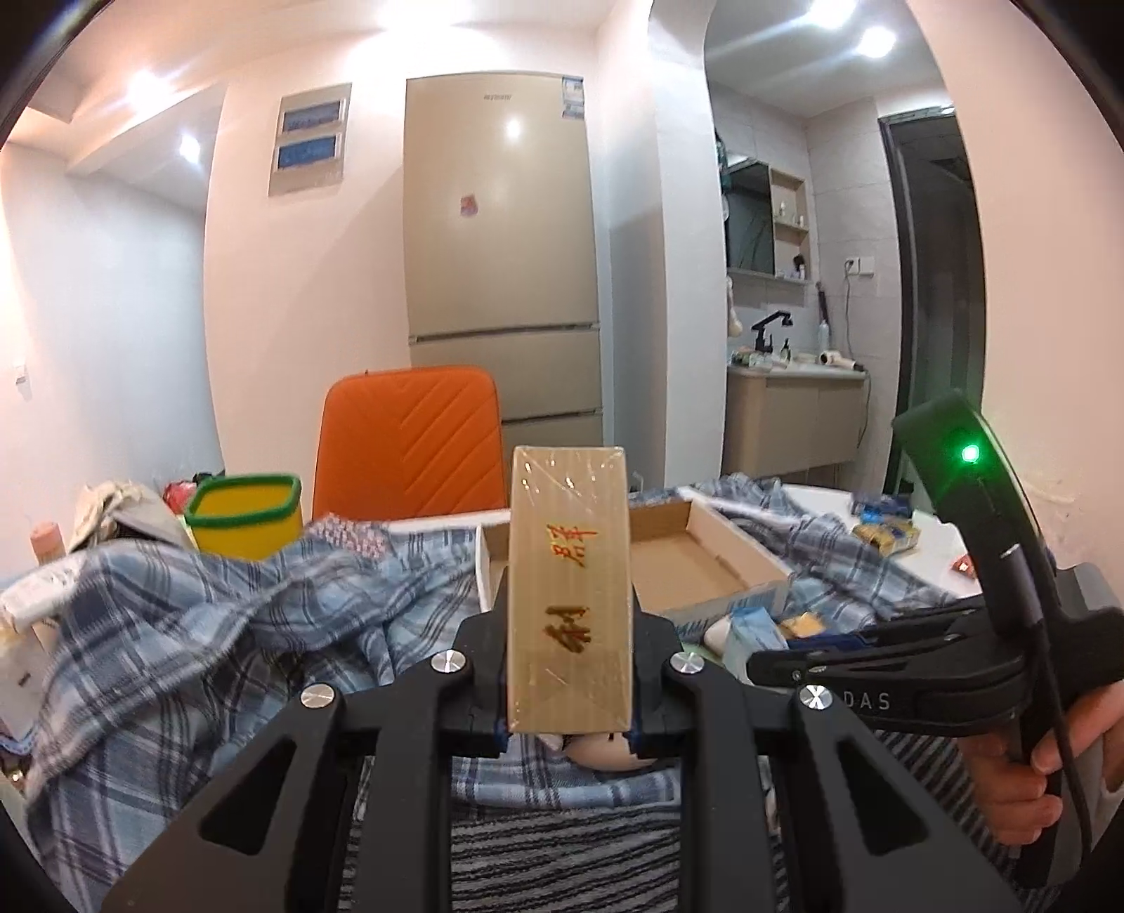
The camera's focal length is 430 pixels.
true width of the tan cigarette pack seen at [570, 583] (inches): 1
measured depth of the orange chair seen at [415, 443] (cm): 71
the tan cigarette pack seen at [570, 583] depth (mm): 82
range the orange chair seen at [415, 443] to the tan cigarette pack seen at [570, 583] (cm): 68
